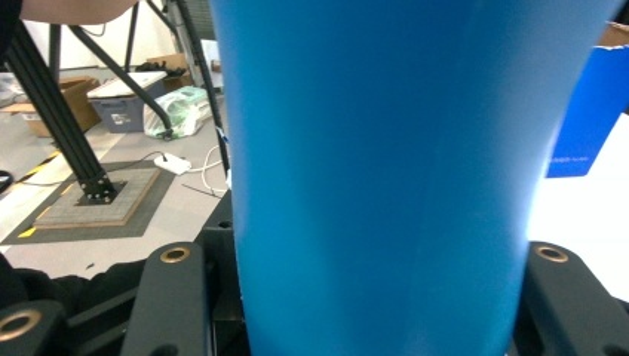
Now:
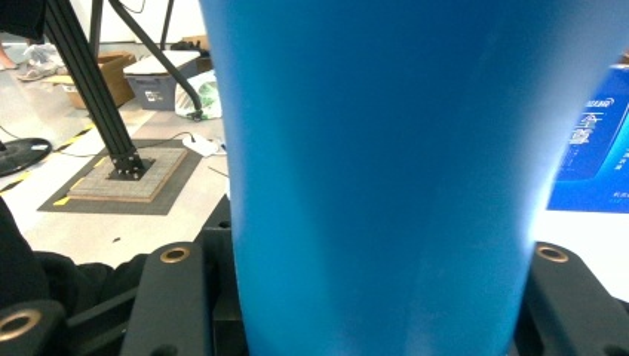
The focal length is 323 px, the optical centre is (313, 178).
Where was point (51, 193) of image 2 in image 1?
[15, 225]
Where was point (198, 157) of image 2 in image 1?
[171, 176]
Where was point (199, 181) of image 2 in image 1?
[174, 199]
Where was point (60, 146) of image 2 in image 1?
[22, 176]
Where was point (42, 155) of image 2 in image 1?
[3, 186]
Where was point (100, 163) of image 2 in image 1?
[67, 190]
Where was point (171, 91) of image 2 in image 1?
[139, 112]
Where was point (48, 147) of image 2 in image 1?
[9, 178]
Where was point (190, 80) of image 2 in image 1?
[158, 100]
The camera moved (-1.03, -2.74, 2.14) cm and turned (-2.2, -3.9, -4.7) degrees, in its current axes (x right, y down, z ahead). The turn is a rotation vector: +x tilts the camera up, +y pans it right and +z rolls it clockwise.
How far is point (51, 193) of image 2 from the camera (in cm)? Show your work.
In image 1: (15, 225)
Lens distortion: small
Corrected for the turn = (15, 225) rotated by (2.2, 3.9, 4.7) degrees = (52, 188)
Disparity in y = 188 − 193 = -5 px, too small to triangulate
Estimated depth ≈ 172.8 cm
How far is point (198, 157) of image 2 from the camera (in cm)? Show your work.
In image 1: (171, 176)
Lens distortion: small
Corrected for the turn = (171, 176) rotated by (2.2, 3.9, 4.7) degrees = (197, 153)
Disparity in y = 153 − 157 = -4 px, too small to triangulate
Estimated depth ≈ 194.0 cm
